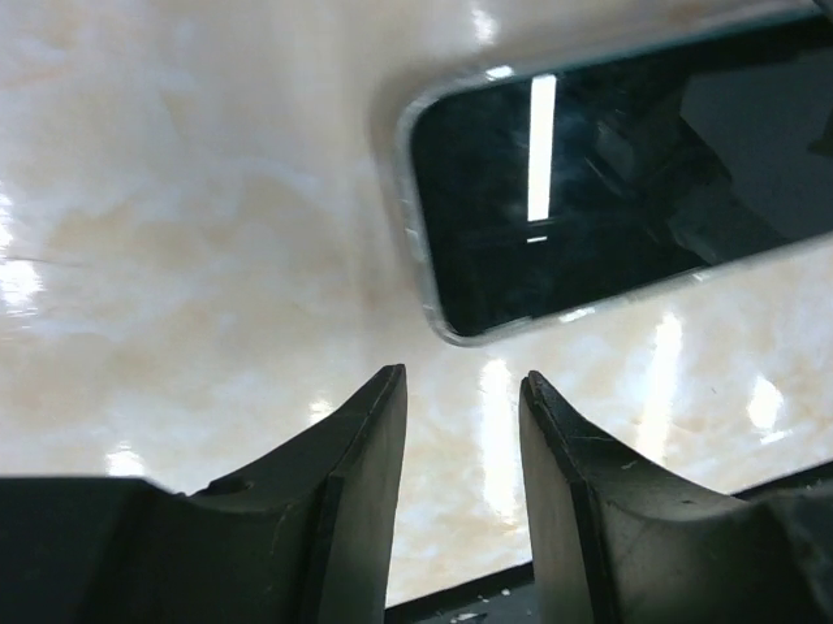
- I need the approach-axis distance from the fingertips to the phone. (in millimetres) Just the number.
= 47
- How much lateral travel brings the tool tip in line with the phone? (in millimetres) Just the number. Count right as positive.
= +43
